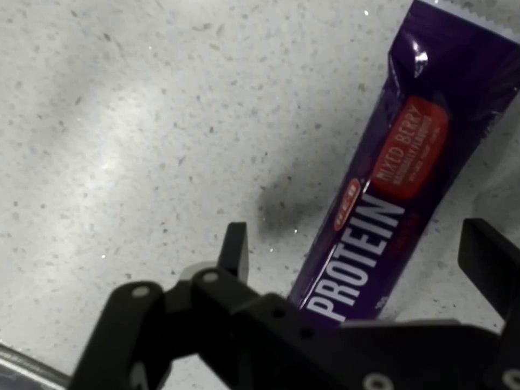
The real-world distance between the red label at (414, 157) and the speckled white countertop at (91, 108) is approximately 127 mm.
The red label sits 142 mm from the camera.
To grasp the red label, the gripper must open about 20 mm.
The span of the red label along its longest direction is 36 mm.
